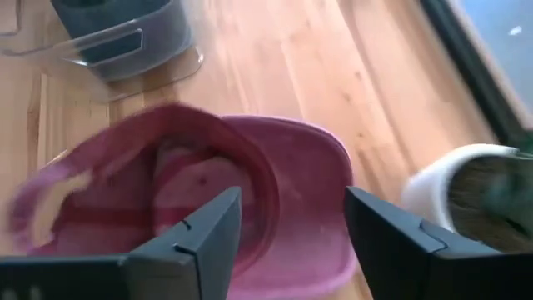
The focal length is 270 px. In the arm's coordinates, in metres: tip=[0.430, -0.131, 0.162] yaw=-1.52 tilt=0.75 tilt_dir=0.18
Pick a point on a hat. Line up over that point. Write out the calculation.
Hat: pixel (208, 179)
Spot straight below the gripper: (301, 233)
Gap right in the image ≈ -0.092 m
Gap up in the image ≈ 0.053 m
Image right, in the arm's axes = (cos(yaw), sin(yaw)) = (cos(-1.52), sin(-1.52)) = (0.051, -0.999)
Image up, in the arm's axes = (-sin(yaw), cos(yaw)) = (0.999, 0.051)
Move = gap right × image right + gap up × image up = -0.092 × (0.051, -0.999) + 0.053 × (0.999, 0.051) = (0.048, 0.095) m
New position = tip + move = (0.430, -0.131) + (0.048, 0.095) = (0.478, -0.036) m
Length of the move = √(0.048² + 0.095²) = 0.106 m
Already lined up (within 0.02 m)? 0.106 ≥ 0.02, so no
